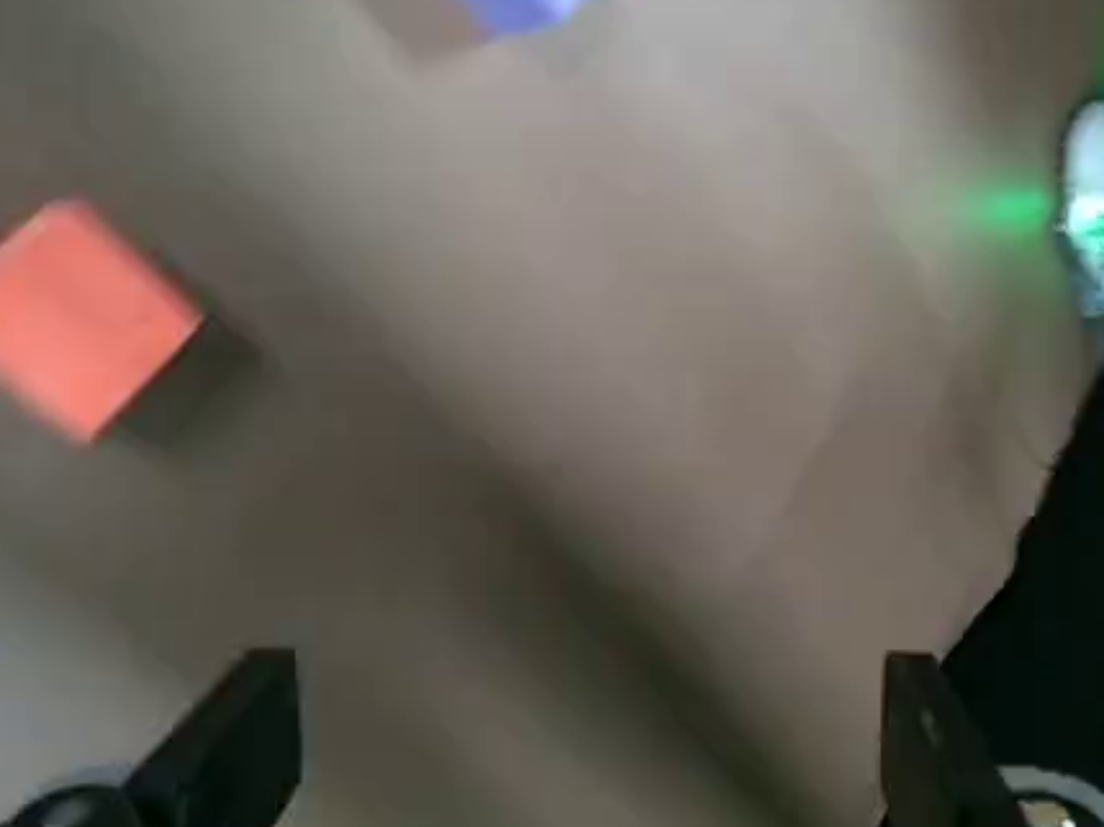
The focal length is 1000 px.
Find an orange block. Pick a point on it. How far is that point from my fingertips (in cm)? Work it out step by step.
Where the fingertips would meet: pixel (596, 669), depth ≈ 15.6 cm
Orange block: pixel (62, 314), depth ≈ 35.5 cm
Ahead = object depth − fingertip depth = 35.5 − 15.6 = 19.9 cm
Right of the fingertips ≈ -20.2 cm
Down from the fingertips ≈ -6.2 cm
Distance = √(ahead² + right² + down²) = √(19.9² + (-20.2)² + (-6.2)²) = 29.0 cm
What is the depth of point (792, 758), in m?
0.765
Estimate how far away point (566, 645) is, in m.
0.603
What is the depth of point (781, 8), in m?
0.692
